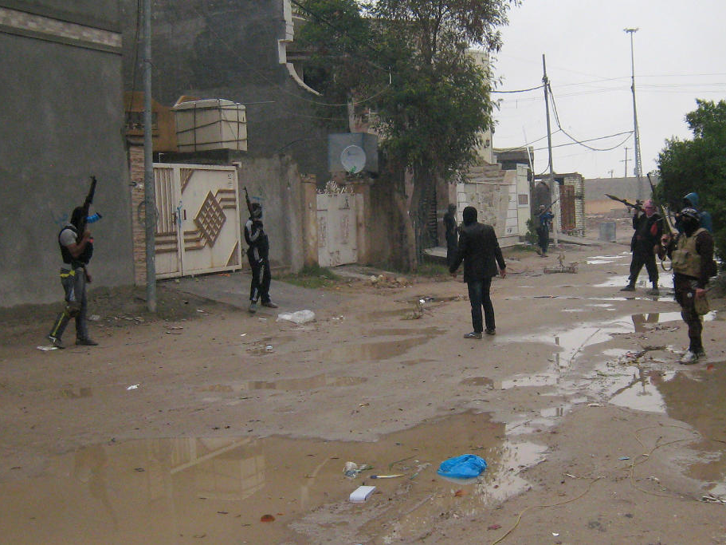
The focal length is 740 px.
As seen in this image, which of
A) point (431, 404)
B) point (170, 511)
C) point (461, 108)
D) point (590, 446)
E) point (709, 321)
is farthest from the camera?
point (461, 108)

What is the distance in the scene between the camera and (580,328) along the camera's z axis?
10.6 metres

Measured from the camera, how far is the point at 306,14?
81.1 feet

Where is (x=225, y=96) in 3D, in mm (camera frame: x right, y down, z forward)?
(-4584, -5830, 24658)

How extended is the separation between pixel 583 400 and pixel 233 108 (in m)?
12.2

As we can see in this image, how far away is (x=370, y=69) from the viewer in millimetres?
20874

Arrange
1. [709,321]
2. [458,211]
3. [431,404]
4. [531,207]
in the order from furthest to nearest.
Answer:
[531,207] → [458,211] → [709,321] → [431,404]

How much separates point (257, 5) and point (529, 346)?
18.1m

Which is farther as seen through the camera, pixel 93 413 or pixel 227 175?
pixel 227 175

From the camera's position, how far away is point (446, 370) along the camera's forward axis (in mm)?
8064

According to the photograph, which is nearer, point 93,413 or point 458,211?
point 93,413

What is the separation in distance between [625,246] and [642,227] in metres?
21.6

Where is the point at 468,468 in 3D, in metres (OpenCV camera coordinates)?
(0.69, 1.28, 4.84)

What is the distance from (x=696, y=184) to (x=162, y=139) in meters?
11.8

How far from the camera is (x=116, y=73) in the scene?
12835 millimetres

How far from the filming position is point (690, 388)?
22.3 ft

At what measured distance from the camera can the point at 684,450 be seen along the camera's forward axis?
5.11 metres

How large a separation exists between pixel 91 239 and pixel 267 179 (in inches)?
310

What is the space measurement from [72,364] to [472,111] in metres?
14.1

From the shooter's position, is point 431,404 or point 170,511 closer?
point 170,511

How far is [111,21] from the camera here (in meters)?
12.7

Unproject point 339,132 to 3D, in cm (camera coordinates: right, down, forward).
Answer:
(-75, -455, 2404)

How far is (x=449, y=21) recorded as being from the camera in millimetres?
20624
